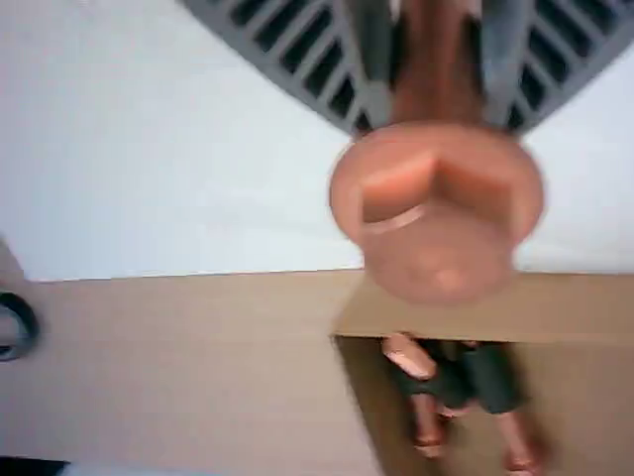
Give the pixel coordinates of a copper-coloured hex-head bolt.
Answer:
[436, 204]

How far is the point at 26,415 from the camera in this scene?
285 mm

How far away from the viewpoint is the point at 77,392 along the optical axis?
284 mm

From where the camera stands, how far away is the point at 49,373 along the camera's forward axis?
0.929 ft

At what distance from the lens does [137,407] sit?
0.286 meters

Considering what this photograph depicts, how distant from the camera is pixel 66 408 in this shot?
0.929 ft
